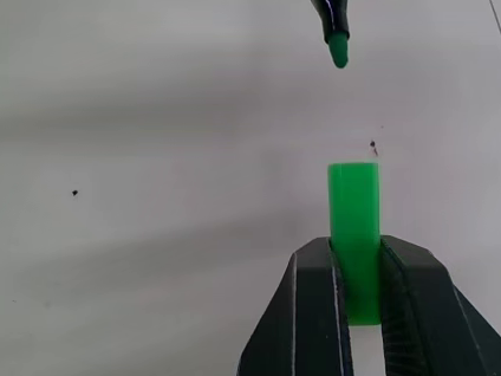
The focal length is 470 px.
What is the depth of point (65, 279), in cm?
13.6
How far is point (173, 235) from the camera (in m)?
0.150
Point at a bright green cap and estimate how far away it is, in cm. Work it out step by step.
Position in the image: (352, 181)
Opposite edges: (352, 163), (357, 324)
Size in pixels = √((357 - 352)² + (324 - 163)²) = 161 px
Actual size ≈ 3.2 cm
Distance from the camera = focal length × actual size / size in pixels = 470 × 3.2 / 161 = 9.3 cm
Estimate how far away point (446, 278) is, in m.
0.074
